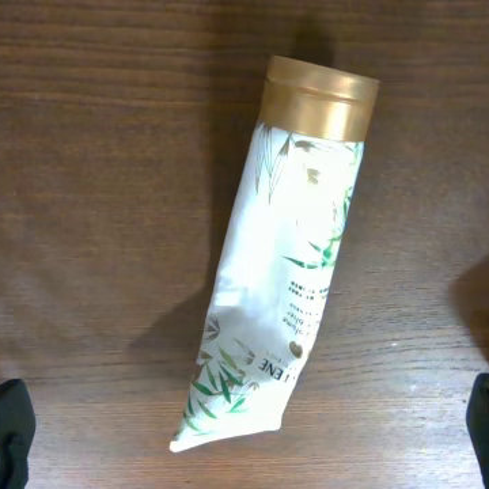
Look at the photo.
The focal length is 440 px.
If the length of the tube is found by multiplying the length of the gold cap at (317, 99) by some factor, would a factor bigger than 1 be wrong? No.
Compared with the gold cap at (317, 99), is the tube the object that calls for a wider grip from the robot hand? Yes.
